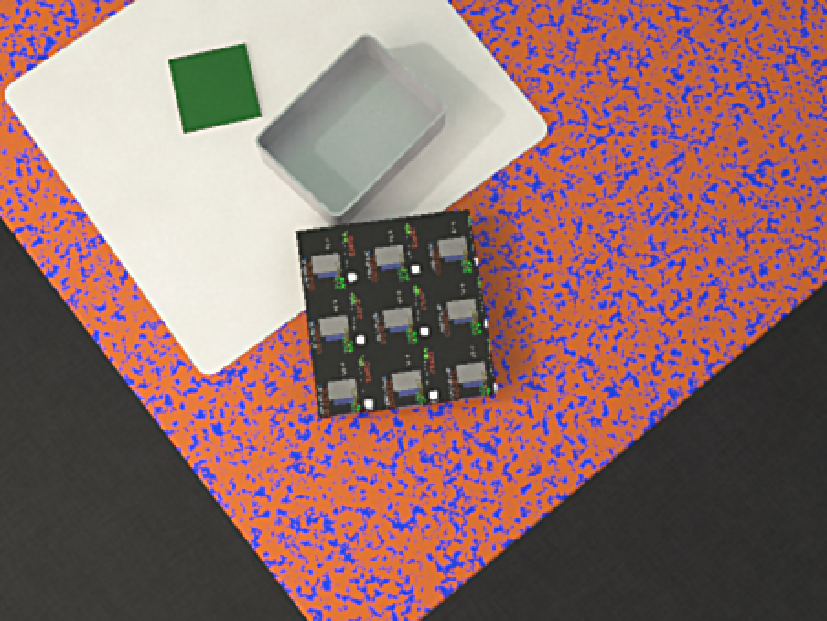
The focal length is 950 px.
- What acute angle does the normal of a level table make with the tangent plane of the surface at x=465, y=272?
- around 90°
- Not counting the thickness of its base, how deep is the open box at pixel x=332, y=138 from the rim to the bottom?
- around 3.5 centimetres
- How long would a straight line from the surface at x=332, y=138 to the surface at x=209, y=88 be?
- around 12.4 centimetres
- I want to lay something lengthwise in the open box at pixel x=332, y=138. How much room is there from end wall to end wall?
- around 14.1 centimetres
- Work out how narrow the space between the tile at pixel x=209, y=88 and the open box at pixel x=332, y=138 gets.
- around 2.3 centimetres
